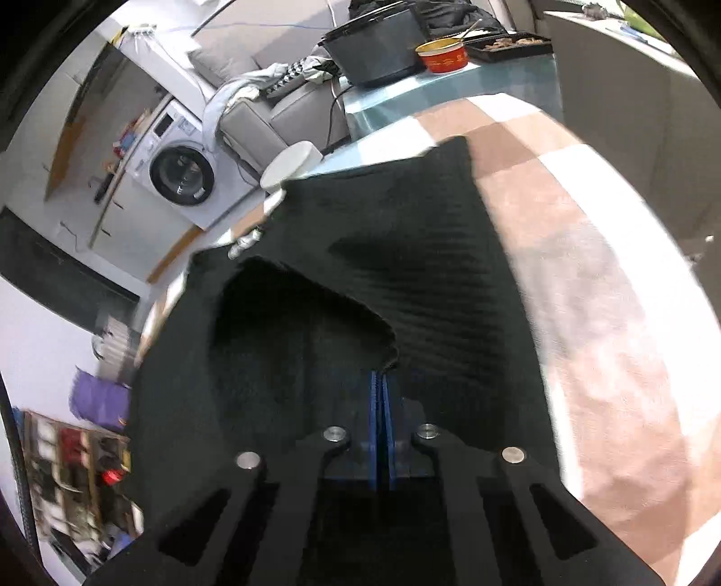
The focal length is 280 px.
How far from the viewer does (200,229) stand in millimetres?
2160

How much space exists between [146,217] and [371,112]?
2.46 meters

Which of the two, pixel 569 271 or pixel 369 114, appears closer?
pixel 569 271

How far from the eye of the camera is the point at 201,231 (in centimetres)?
217.4

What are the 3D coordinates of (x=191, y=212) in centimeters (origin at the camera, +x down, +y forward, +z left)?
(-79.1, 179.9, 145.6)

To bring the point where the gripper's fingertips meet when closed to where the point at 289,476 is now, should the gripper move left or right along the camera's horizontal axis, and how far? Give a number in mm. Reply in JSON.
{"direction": "left", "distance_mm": 22}

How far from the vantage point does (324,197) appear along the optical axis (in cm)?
22.0

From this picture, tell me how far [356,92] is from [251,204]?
1.41m

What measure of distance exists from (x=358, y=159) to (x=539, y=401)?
0.27m

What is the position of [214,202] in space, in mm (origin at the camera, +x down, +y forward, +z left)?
(-841, 1800, 1221)

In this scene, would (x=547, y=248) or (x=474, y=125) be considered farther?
(x=474, y=125)

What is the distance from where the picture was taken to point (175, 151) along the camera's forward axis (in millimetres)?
1303

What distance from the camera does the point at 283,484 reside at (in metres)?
0.06

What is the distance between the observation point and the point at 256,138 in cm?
121.6

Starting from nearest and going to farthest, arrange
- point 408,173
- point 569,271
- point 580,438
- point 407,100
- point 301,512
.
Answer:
point 301,512 < point 580,438 < point 569,271 < point 408,173 < point 407,100

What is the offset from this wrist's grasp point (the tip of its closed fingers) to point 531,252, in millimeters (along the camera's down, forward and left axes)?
(-70, 11, -93)

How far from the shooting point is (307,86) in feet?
3.52

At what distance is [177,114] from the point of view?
3.675 feet

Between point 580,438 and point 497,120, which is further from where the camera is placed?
point 497,120

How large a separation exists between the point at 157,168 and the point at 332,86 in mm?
1427

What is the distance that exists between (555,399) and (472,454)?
0.226 feet

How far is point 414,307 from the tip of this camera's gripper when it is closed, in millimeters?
44

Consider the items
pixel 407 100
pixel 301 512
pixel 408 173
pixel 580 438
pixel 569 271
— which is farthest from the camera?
pixel 407 100

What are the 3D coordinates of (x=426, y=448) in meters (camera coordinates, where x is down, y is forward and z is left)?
(0.042, 0.074, -0.017)

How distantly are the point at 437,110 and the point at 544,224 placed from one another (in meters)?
0.20

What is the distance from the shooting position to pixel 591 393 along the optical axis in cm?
9.6

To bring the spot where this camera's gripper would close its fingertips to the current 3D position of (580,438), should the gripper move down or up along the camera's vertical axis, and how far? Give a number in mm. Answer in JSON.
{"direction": "down", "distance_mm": 24}
